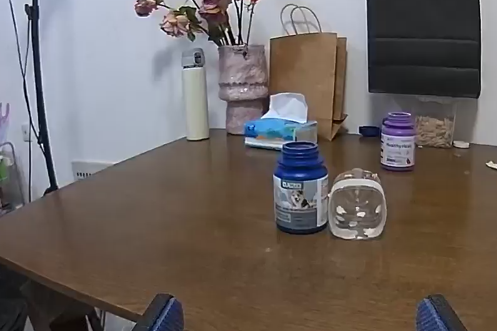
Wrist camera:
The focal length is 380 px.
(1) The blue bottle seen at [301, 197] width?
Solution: 6.3 centimetres.
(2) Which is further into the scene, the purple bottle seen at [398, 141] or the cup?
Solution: The purple bottle.
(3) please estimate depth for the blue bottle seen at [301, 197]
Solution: 42.6 centimetres.
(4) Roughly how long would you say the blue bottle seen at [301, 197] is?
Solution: 10.6 centimetres.
